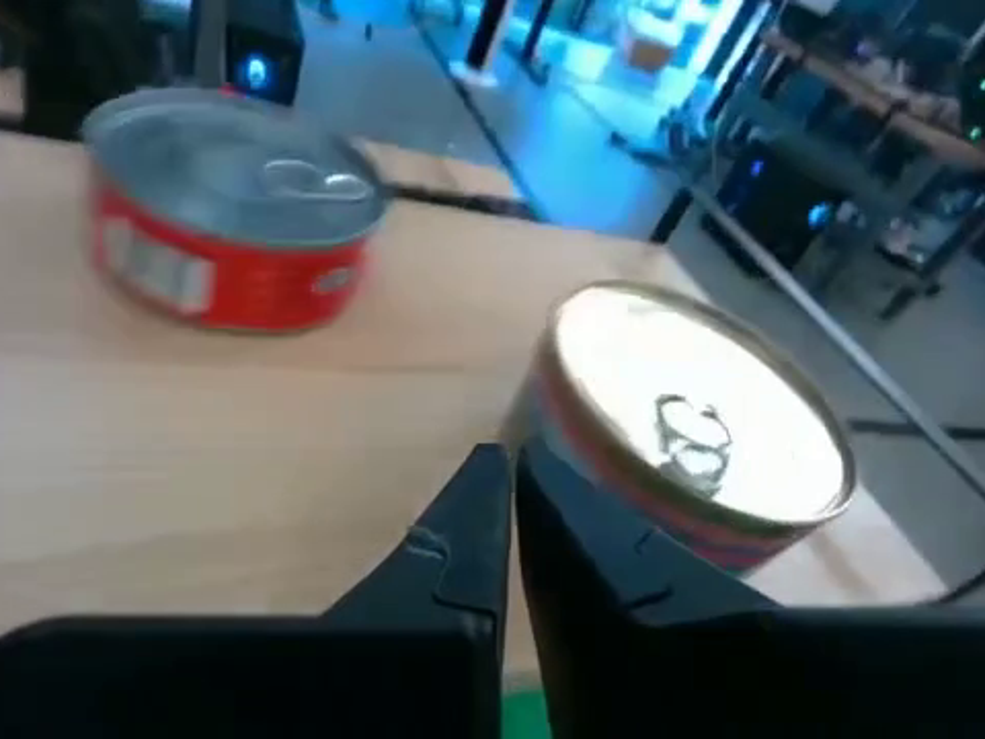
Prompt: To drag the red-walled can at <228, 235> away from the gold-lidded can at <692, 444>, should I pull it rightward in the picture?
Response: no

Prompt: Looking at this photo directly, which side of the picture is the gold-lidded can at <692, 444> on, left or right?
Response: right

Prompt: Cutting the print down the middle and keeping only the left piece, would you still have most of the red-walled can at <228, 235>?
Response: yes

